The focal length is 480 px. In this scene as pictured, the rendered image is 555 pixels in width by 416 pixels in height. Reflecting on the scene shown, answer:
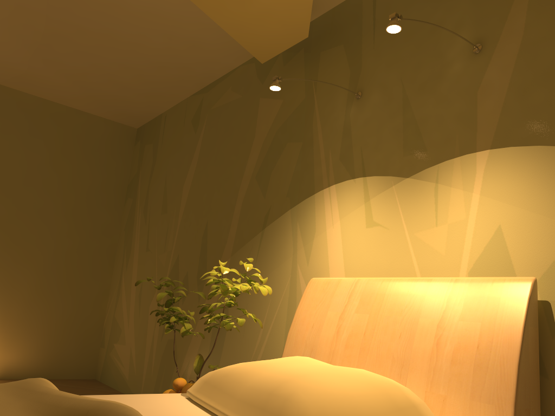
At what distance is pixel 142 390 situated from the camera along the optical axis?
11.6 ft

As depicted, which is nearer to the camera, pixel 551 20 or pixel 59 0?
pixel 551 20

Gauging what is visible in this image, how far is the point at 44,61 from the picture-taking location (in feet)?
11.9

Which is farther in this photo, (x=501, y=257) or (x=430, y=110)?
(x=430, y=110)

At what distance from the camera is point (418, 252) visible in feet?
6.23

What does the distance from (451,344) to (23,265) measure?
12.1ft

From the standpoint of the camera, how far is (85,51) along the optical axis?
135 inches

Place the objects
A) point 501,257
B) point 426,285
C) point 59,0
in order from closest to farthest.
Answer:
point 501,257
point 426,285
point 59,0

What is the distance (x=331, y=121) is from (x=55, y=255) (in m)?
2.95

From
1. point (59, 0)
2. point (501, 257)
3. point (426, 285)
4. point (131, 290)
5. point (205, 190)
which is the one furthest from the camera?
point (131, 290)

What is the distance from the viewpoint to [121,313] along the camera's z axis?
414 centimetres

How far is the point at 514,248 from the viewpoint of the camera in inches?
63.2

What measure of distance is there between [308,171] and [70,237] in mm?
2721

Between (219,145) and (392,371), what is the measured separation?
2154 millimetres

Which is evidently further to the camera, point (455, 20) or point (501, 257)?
point (455, 20)

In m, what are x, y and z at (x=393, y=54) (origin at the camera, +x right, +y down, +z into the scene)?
(0.54, -0.71, 2.23)

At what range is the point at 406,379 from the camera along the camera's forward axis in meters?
1.60

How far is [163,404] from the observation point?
1564 mm

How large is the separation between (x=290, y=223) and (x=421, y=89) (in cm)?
96

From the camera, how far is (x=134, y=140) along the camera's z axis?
4.79 meters

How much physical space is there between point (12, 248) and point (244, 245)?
2.32 m

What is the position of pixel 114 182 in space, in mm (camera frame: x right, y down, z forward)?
(-1569, -242, 4614)

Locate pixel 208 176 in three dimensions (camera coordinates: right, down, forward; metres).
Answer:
(-0.49, -0.23, 3.41)
